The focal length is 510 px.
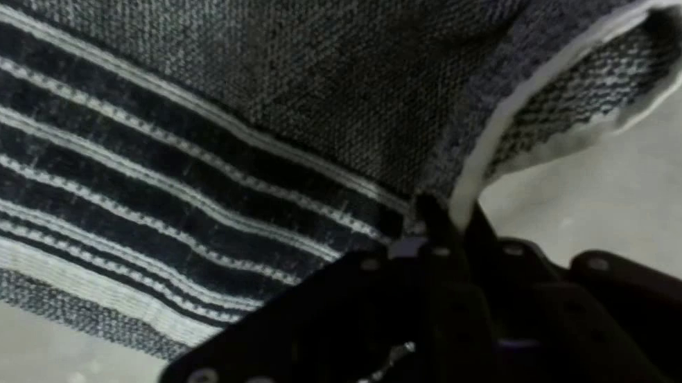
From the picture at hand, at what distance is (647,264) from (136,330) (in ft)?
0.946

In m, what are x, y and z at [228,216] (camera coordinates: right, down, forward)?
(-0.050, 0.011, 0.227)

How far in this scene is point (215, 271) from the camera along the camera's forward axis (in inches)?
9.18

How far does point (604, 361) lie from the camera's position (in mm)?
81

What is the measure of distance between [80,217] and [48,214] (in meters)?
0.014

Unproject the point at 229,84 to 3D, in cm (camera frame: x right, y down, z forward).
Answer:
(-4.6, -4.4, 21.1)

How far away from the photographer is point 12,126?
224 millimetres

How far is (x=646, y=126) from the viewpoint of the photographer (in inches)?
11.04

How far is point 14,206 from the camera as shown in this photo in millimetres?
232

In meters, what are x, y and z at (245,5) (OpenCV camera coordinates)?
(-0.038, -0.074, 0.200)

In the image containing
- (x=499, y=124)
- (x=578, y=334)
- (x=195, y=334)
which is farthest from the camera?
(x=195, y=334)

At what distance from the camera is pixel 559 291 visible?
0.333 ft

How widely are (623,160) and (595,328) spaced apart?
0.229 meters

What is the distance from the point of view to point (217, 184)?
0.735ft

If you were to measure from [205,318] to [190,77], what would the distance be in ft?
0.362

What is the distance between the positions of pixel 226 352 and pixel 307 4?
14.4 centimetres

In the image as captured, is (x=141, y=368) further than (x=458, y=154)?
Yes

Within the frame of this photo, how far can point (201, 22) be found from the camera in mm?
207

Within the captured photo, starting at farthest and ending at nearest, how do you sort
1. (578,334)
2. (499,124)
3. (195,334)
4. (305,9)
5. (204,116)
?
(195,334), (204,116), (305,9), (499,124), (578,334)

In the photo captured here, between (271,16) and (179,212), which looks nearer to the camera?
(271,16)

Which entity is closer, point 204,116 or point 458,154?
point 458,154

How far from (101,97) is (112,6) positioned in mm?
38

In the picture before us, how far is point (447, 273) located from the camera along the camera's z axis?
11.7 cm
